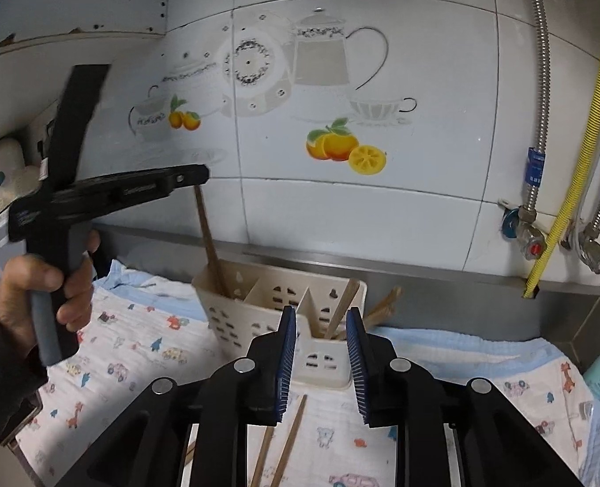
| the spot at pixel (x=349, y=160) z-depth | 0.320 meters |
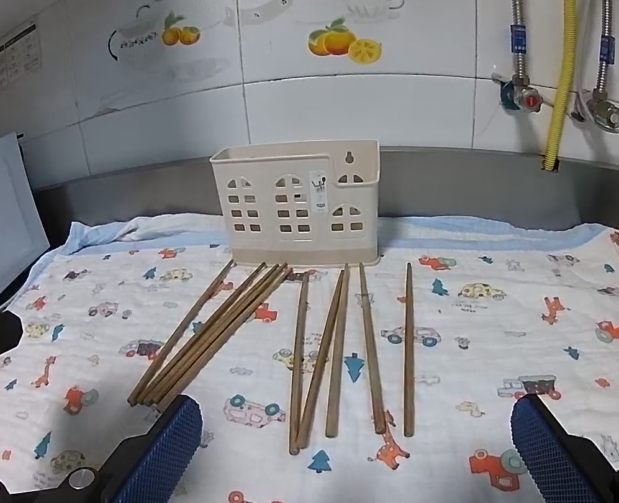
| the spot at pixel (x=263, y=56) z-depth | 0.499 meters |
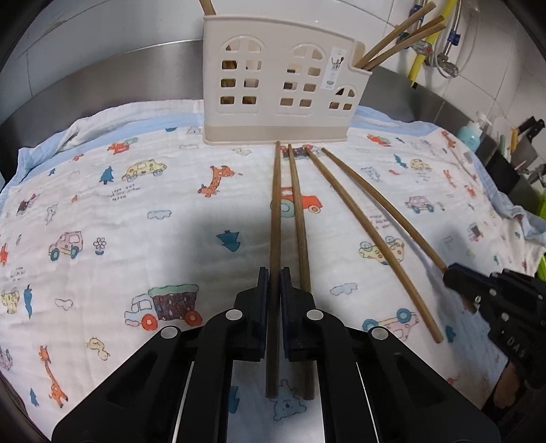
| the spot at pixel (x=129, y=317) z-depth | 0.099 meters |
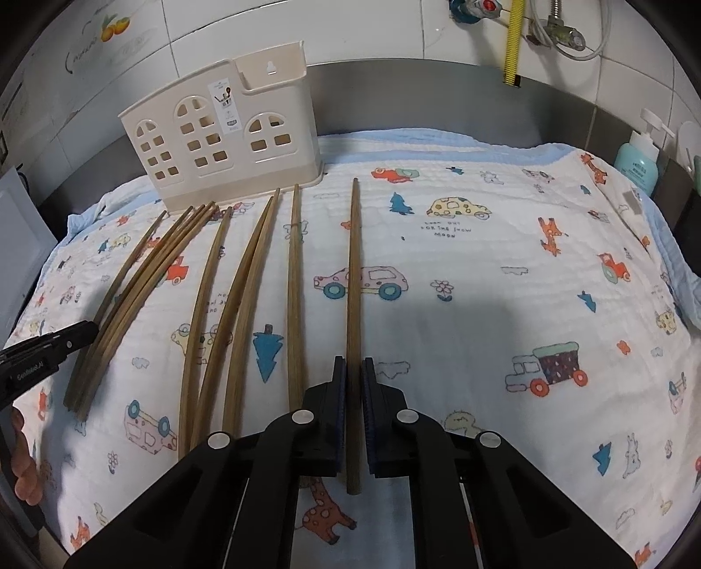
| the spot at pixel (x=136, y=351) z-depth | 0.147 meters |
